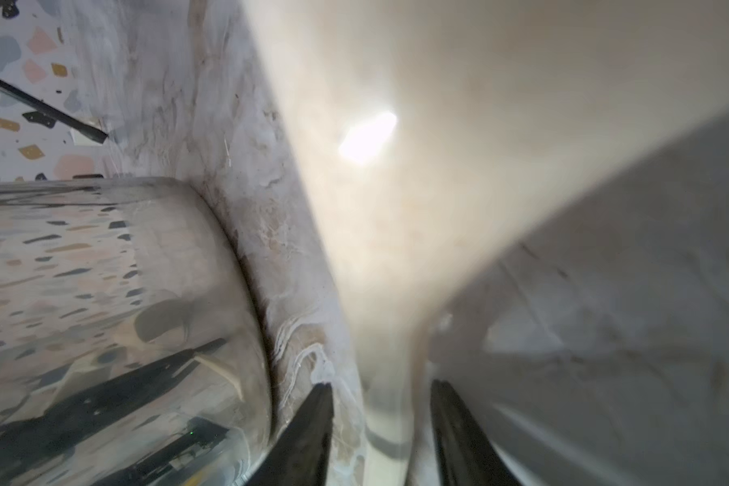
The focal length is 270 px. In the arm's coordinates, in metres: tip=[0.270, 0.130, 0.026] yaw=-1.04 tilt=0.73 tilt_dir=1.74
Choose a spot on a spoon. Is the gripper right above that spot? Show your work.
Spoon: at (388, 424)
Where the gripper would land: (407, 375)
Offset right in the image ≈ -0.010 m
Offset up in the image ≈ -0.029 m
Image right, in the arm's axes = (cos(yaw), sin(yaw)) = (cos(-1.04), sin(-1.04)) = (0.506, -0.862)
Image up, in the arm's axes = (-sin(yaw), cos(yaw)) = (0.862, 0.506)
Move = offset right × image right + offset up × image up = -0.010 × (0.506, -0.862) + (-0.029) × (0.862, 0.506) = (-0.030, -0.006) m
New position = tip + move = (0.270, 0.130) + (-0.030, -0.006) = (0.240, 0.124) m
Length of the move = √((-0.030)² + (-0.006)²) = 0.031 m
Lined up (within 0.02 m)? 0.031 ≥ 0.02, so no
